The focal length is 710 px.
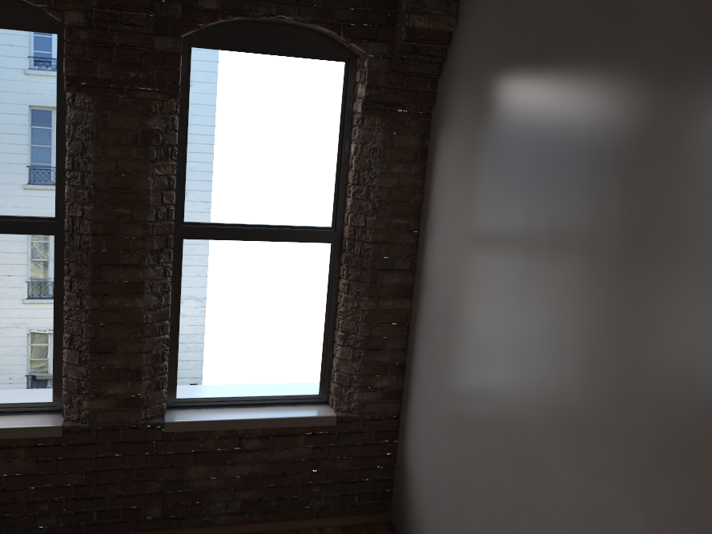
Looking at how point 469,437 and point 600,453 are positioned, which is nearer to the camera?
point 600,453

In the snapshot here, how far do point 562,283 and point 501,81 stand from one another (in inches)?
38.8

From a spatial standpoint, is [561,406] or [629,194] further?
[561,406]

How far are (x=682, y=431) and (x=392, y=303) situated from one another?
84.6 inches

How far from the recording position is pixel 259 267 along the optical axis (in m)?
3.95

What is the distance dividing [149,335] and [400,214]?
58.8 inches

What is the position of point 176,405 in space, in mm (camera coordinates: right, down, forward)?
(-1005, 773, 4012)

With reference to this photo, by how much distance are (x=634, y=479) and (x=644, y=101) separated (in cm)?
115

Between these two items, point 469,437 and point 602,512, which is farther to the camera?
point 469,437

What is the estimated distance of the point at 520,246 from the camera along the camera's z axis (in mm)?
2886

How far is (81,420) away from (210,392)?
27.2 inches

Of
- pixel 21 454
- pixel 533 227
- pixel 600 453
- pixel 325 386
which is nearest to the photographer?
pixel 600 453

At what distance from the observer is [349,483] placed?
425cm

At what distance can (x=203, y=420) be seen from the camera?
12.8 feet

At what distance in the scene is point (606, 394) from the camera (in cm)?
234

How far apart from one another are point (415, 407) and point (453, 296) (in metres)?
0.81

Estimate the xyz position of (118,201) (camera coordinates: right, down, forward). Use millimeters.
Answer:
(-1183, -327, 3498)

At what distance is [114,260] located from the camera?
3568 mm

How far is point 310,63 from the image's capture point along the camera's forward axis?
377 cm

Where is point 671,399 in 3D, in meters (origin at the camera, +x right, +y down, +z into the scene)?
(0.89, 0.38, 2.05)

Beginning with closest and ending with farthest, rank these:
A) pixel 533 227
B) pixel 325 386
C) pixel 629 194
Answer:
pixel 629 194
pixel 533 227
pixel 325 386

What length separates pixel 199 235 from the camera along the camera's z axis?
12.5 feet

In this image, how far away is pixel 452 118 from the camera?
3543 millimetres
